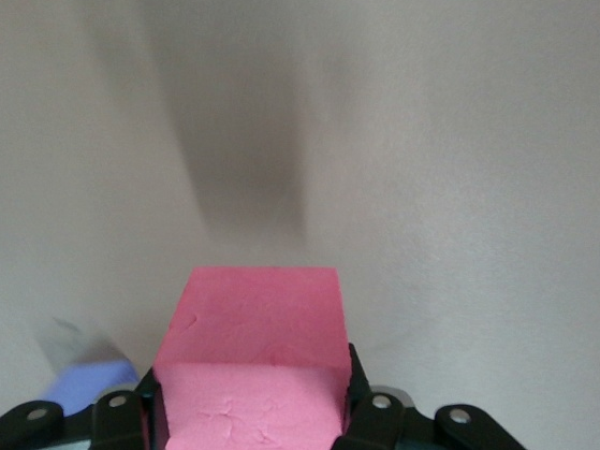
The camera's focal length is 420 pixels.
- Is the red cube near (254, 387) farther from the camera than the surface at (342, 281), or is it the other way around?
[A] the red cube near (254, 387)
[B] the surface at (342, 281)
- [B]
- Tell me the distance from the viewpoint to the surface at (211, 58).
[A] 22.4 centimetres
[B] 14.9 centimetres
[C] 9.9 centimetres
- [A]
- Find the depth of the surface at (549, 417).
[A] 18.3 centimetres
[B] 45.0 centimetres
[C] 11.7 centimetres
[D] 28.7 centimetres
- [D]
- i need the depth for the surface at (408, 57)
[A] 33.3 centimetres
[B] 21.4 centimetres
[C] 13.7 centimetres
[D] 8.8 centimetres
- [B]
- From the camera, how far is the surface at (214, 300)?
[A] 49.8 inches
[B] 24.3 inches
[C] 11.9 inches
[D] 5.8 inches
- [D]
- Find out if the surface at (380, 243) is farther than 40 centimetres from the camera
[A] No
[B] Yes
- [A]
